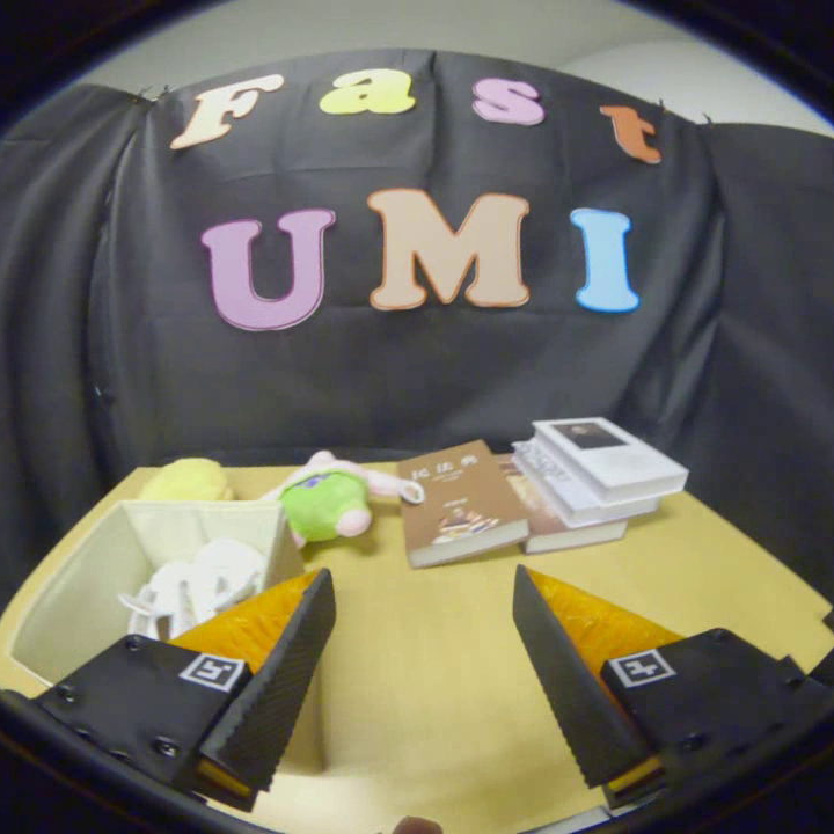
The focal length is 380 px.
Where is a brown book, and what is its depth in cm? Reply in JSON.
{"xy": [459, 507], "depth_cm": 51.7}
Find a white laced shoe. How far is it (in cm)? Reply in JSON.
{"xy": [198, 585], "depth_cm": 27.2}
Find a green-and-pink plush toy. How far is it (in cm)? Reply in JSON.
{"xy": [326, 504], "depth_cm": 46.2}
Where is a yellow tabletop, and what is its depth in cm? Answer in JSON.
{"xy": [424, 649], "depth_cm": 34.0}
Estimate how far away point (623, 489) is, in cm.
47.4
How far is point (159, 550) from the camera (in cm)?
31.6
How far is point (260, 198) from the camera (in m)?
0.628
